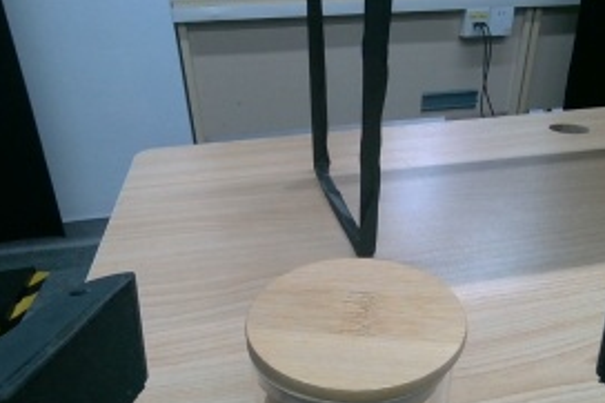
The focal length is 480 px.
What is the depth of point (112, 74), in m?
1.494
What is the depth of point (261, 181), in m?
0.522
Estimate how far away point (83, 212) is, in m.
1.693
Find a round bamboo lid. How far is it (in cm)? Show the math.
Position in the image: (356, 321)
Edges: (248, 330), (465, 330)
Span in the image = 465 - 248 = 217 px
True span ~ 6.7 cm
Distance from the camera = focal length * true span / span in the image = 480 * 6.7 / 217 = 14.8 cm
